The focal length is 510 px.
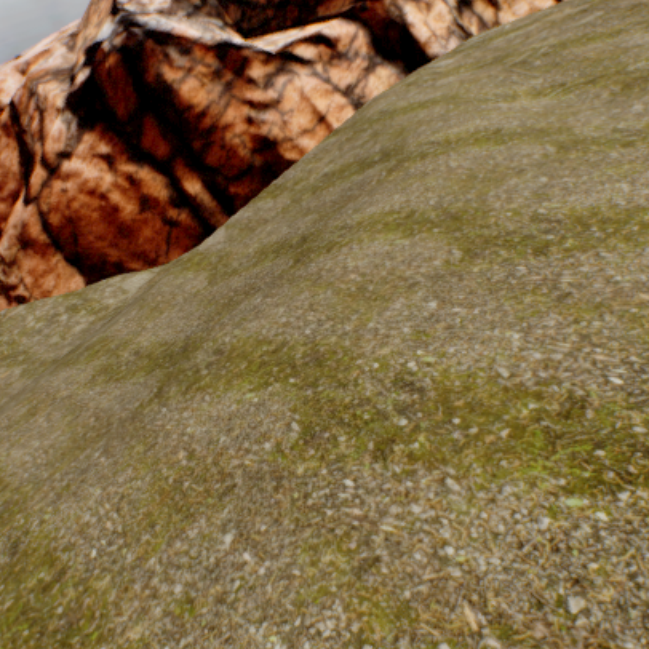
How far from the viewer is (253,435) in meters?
4.64

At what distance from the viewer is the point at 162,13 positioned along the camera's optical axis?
61.5ft

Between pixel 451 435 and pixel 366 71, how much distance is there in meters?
17.8

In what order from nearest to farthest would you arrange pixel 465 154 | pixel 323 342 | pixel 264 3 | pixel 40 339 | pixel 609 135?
pixel 323 342 → pixel 609 135 → pixel 465 154 → pixel 40 339 → pixel 264 3

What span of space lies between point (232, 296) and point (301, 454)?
5.02m

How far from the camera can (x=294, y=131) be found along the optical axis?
60.6ft

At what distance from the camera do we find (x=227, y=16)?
66.9 feet

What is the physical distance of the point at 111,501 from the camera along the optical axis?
4718 mm

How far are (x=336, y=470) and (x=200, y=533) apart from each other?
3.76ft

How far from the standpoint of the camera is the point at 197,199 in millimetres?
19327

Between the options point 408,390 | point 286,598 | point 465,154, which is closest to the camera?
point 286,598

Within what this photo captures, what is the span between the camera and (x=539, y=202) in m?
6.80

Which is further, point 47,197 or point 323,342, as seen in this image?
point 47,197

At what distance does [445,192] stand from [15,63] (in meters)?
24.5

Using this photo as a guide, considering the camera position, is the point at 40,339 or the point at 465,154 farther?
the point at 40,339

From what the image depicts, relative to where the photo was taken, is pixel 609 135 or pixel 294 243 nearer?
pixel 609 135

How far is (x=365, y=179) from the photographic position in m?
10.8

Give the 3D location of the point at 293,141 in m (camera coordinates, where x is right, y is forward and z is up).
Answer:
(-1.22, 18.53, 6.65)

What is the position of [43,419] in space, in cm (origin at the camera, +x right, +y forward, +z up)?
(-476, 812, -161)

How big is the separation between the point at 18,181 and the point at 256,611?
2479 centimetres

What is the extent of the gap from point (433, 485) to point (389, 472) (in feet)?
1.13

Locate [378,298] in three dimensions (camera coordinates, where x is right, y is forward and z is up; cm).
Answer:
(58, 600, 31)

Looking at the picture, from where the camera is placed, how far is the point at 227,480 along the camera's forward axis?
4252 mm
